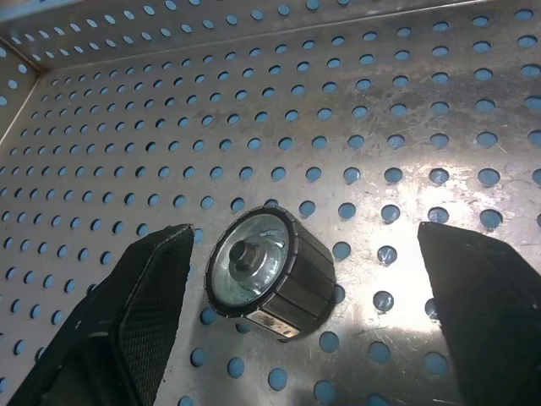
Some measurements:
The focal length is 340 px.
* **camera depth of the spot at column 537, row 54 (centimeters):** 12.8
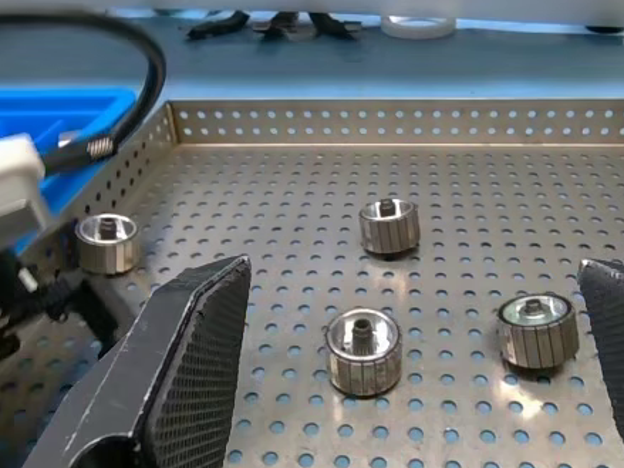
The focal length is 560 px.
* **camera depth of the spot at column 23, row 118 (centimeters):** 46.3
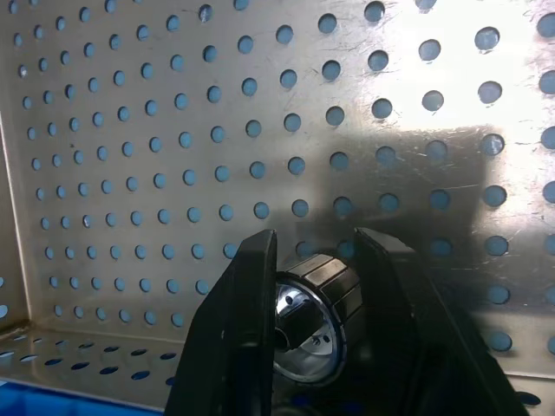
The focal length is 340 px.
* **camera depth of the spot at column 341, row 30 (centimeters):** 11.0
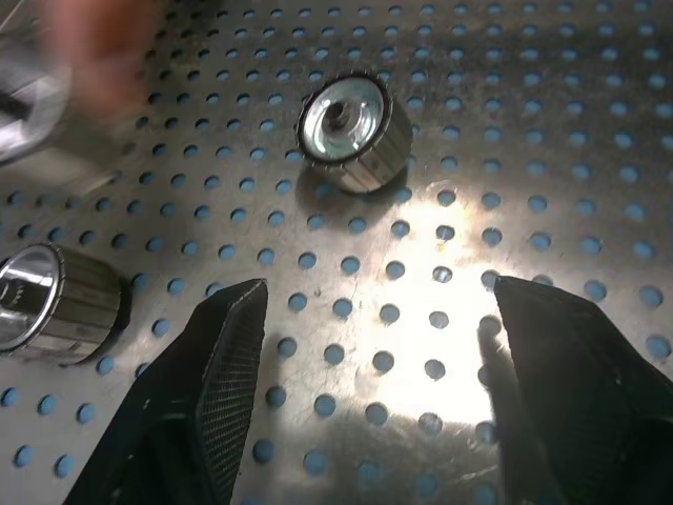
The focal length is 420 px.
* **camera depth of the spot at column 274, row 363 (centimeters):** 12.5
